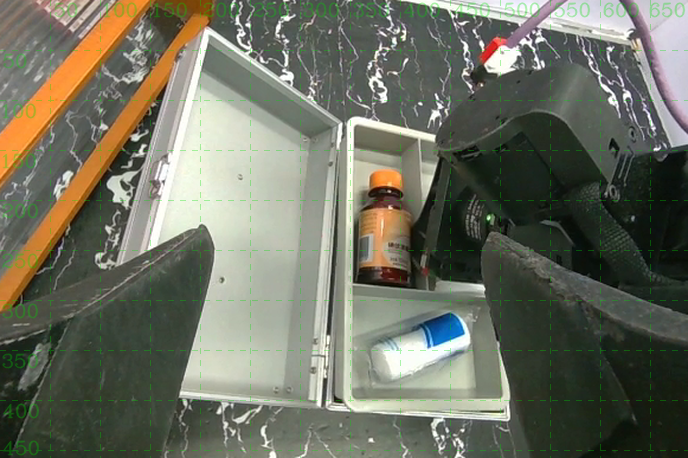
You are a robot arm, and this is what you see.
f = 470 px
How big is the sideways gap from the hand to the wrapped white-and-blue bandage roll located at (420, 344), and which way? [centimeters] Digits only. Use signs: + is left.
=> -5.6
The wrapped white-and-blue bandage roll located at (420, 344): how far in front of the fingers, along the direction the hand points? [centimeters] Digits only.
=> 5.6
